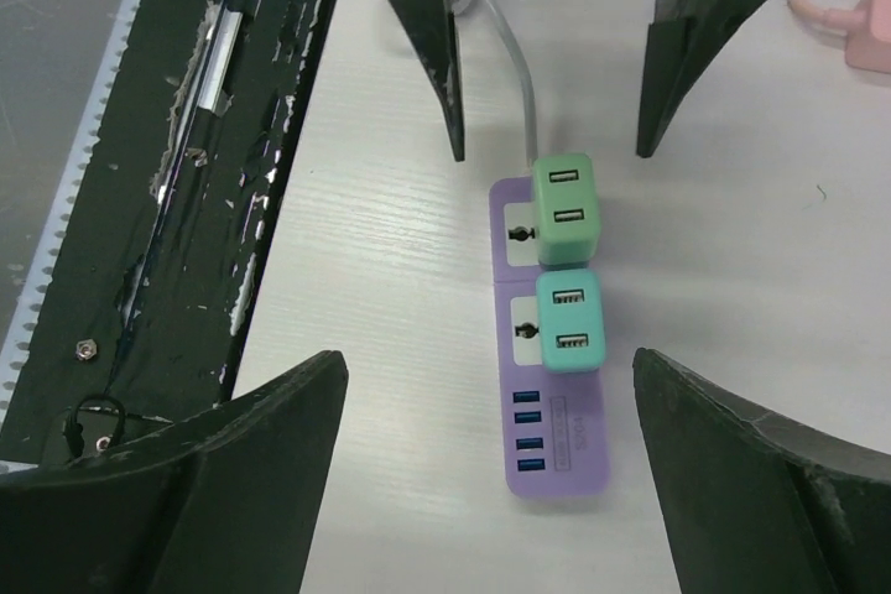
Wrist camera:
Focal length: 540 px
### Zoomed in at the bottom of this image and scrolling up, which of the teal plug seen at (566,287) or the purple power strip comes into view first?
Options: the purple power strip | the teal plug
the purple power strip

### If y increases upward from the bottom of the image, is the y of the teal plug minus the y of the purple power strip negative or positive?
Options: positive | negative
positive

